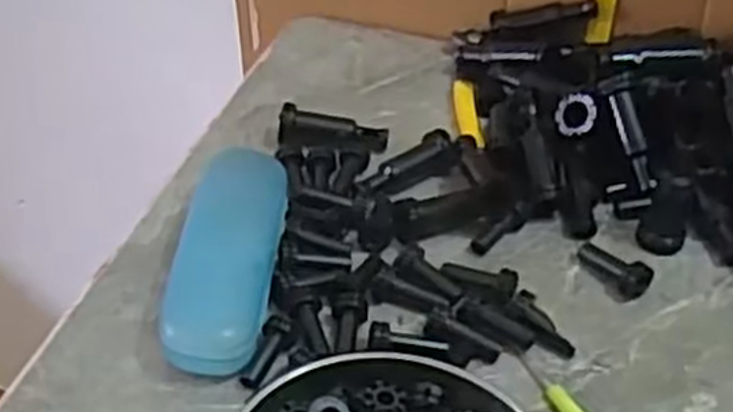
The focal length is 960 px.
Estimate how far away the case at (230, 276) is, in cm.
48.8
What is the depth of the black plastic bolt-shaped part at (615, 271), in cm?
49.2
